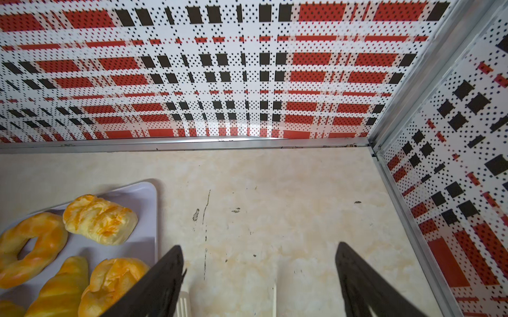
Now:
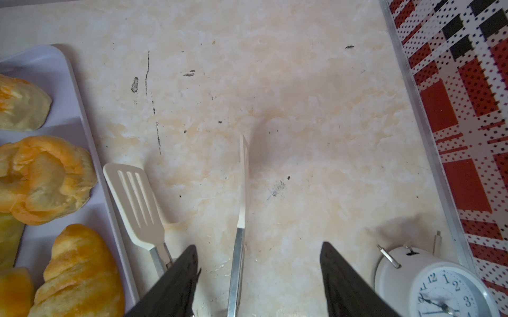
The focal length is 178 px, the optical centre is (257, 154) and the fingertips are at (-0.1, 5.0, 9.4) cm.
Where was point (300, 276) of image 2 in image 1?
out of view
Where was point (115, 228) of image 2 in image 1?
out of view
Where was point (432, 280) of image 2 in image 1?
out of view
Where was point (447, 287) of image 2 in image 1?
out of view
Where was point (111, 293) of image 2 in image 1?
out of view
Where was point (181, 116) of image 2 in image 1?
[225, 245]
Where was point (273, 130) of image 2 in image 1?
[297, 270]
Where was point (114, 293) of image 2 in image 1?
out of view
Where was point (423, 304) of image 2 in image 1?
out of view
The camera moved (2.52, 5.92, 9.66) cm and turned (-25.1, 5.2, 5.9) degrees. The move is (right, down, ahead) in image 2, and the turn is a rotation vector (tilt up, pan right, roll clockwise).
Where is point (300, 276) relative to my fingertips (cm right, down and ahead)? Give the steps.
Same point in image 1: out of view, so can't triangulate
Depth ~ 20.1 cm
Right of the camera ~ 4.9 cm
Down from the camera ~ 12.9 cm
From the fingertips = (right, down, depth) - fingertips = (4.9, 12.9, 20.1) - (-0.1, 5.0, 9.4) = (5.0, 7.9, 10.7) cm
Between the fingers? no
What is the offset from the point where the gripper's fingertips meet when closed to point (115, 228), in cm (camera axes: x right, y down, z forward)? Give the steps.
Same point in image 1: out of view, so can't triangulate
Depth ~ 19.7 cm
Right of the camera ~ -15.8 cm
Down from the camera ~ 7.7 cm
From the fingertips = (right, down, depth) - fingertips = (-15.8, 7.7, 19.7) - (-0.1, 5.0, 9.4) = (-15.7, 2.7, 10.3) cm
Between the fingers? no
